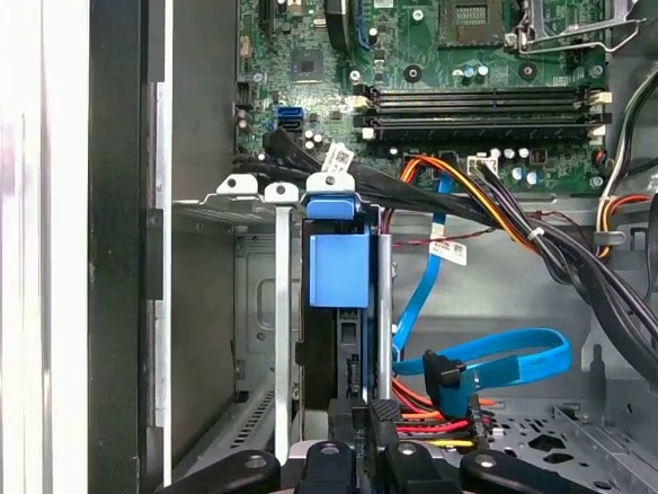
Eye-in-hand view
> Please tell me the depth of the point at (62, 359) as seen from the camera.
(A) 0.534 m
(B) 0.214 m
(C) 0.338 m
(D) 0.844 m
(C) 0.338 m
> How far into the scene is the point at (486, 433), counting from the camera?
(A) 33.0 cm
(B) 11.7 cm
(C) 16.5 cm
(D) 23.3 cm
(C) 16.5 cm
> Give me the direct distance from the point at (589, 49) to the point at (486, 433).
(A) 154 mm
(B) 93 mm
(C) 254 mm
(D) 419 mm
(C) 254 mm
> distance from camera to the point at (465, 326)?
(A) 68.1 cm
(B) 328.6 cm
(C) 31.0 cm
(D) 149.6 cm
(C) 31.0 cm
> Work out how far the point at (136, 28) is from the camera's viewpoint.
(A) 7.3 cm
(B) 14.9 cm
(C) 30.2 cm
(B) 14.9 cm
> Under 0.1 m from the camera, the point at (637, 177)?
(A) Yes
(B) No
(B) No
